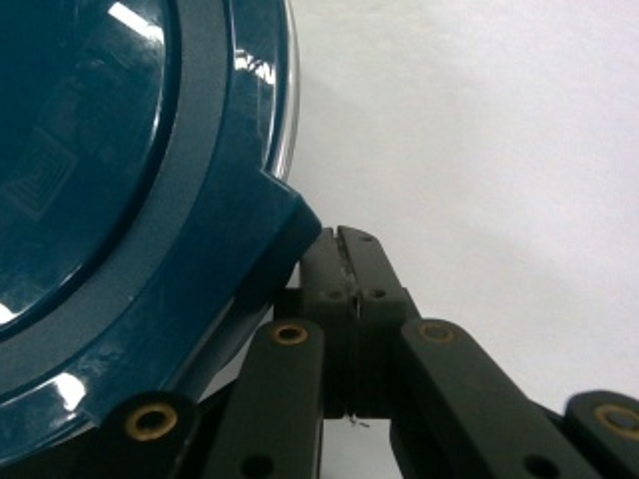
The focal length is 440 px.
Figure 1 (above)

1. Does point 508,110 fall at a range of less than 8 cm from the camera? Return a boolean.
false
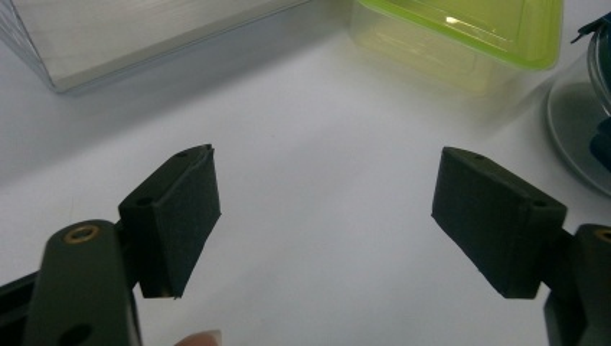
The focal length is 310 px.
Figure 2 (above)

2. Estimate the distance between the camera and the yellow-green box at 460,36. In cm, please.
20.8
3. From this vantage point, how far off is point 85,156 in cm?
19.2
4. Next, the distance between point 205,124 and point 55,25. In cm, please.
12.1
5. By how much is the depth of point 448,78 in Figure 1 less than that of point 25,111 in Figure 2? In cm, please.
5.2
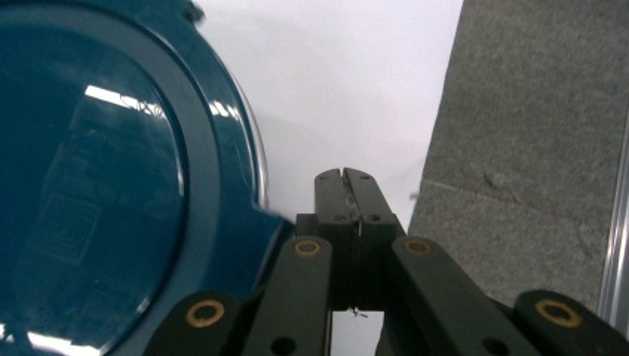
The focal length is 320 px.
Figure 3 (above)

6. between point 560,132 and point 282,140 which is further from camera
point 560,132
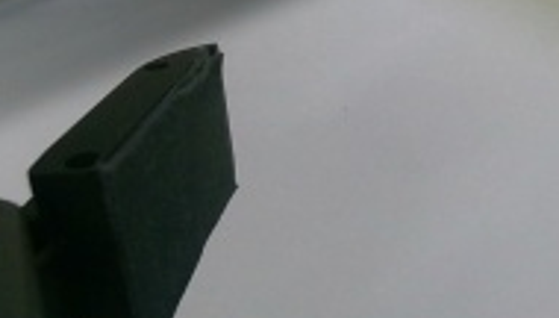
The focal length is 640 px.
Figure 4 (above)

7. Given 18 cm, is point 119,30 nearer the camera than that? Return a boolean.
false
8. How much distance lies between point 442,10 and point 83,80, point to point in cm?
13.6
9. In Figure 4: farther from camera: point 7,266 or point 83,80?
point 83,80
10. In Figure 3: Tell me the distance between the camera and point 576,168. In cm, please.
83.8
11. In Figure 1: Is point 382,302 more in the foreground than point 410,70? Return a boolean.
true
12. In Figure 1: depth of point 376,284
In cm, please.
8.5
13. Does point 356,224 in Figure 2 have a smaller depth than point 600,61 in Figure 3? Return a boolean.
true
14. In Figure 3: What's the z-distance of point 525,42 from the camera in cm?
89.3
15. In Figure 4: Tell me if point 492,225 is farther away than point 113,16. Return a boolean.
false
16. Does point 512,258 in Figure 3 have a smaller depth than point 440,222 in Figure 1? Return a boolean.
false
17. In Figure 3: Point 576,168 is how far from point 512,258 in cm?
29.9
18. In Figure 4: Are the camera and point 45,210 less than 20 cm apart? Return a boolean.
true
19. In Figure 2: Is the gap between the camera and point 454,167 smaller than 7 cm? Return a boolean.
false
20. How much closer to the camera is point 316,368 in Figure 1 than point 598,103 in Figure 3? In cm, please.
80.1
